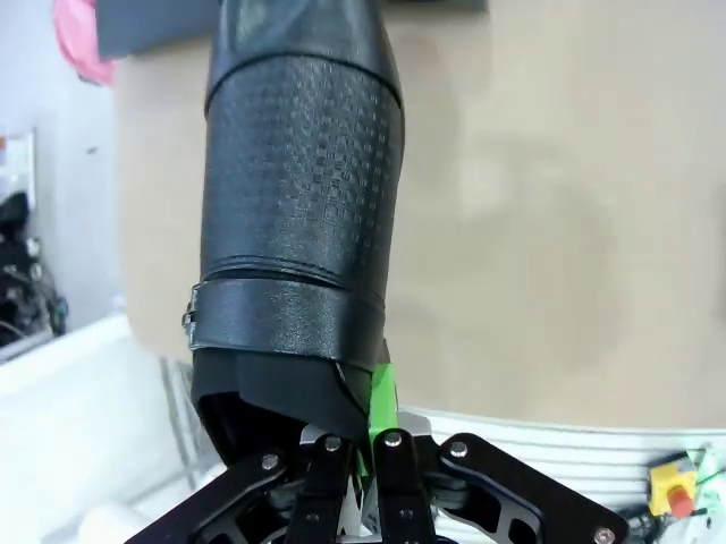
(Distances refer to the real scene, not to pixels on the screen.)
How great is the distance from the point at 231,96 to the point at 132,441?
1899 mm

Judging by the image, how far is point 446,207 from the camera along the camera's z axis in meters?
0.373

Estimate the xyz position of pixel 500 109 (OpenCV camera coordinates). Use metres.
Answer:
(0.120, -0.152, 0.334)

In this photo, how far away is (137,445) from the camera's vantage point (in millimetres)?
1560

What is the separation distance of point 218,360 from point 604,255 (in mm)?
350

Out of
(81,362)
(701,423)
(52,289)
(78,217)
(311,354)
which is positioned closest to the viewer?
(311,354)

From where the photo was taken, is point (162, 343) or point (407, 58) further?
point (162, 343)

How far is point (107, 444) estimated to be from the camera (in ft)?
4.610

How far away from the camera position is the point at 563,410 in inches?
15.24

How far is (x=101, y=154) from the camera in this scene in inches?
63.81

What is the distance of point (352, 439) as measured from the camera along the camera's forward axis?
0.377ft

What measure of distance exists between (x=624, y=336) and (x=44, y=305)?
110.40 inches

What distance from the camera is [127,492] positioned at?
151.2 centimetres

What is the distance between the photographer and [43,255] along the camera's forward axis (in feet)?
6.403

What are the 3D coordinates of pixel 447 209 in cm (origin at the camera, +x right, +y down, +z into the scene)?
(7.4, -6.5, 37.3)

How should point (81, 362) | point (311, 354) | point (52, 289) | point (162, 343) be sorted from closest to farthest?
point (311, 354) → point (162, 343) → point (81, 362) → point (52, 289)

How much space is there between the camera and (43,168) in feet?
5.867

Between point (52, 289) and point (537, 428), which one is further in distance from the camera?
point (52, 289)

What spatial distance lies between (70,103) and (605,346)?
7.887ft

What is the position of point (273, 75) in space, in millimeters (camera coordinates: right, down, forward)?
(-30, -65, 118)

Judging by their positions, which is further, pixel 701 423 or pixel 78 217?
pixel 78 217

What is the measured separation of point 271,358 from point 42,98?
2.659 metres

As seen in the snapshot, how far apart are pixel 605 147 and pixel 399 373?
305mm
